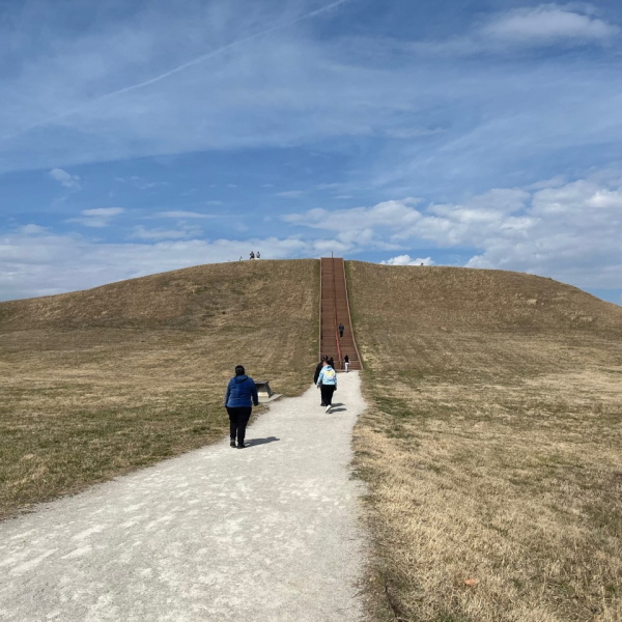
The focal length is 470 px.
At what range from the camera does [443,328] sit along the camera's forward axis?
57.3 metres

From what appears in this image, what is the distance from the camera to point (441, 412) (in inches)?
832

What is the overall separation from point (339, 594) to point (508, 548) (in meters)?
3.12

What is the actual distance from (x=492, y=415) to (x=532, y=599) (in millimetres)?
15909

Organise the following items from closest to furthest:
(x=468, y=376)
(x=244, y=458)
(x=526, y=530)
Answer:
1. (x=526, y=530)
2. (x=244, y=458)
3. (x=468, y=376)

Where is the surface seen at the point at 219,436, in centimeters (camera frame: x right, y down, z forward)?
(-290, 398, 1476)

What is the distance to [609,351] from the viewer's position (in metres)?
45.2

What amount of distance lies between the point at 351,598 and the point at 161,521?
3.69 metres

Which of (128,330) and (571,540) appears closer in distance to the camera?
(571,540)

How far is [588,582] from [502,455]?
7627mm

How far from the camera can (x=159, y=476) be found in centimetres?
1042

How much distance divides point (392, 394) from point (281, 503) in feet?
61.4

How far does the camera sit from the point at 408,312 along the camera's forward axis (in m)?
63.3

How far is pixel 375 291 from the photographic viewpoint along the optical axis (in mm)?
70375

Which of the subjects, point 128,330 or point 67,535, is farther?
point 128,330

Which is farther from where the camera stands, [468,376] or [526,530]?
[468,376]

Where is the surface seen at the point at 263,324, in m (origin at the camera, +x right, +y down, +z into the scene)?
(-5.89, 1.75, 58.34)

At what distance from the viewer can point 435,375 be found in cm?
3494

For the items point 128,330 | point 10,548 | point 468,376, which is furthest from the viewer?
point 128,330

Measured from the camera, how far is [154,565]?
20.3 ft

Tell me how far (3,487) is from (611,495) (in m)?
12.9

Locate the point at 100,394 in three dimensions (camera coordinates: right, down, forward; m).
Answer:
(-10.90, 4.31, 24.16)

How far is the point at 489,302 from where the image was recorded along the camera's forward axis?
6694cm
